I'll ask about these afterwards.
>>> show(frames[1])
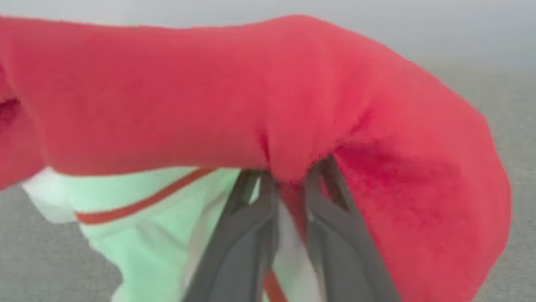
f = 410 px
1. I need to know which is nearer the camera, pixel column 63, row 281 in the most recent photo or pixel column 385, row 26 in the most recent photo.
pixel column 63, row 281 in the most recent photo
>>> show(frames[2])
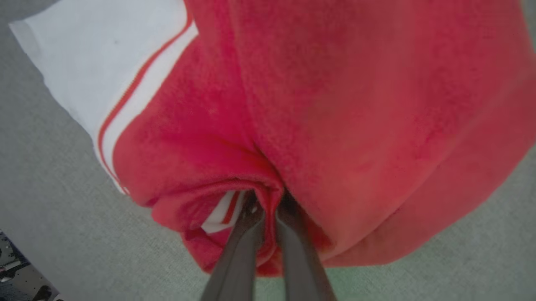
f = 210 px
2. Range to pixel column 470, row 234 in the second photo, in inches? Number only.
5.0
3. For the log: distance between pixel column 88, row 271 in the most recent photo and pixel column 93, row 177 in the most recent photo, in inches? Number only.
2.5
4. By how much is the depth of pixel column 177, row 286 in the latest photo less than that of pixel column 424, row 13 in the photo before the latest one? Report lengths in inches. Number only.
12.6
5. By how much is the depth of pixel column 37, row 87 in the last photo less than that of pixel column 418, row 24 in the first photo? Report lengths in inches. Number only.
13.4
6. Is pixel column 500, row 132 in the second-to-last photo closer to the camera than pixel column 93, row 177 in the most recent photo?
No
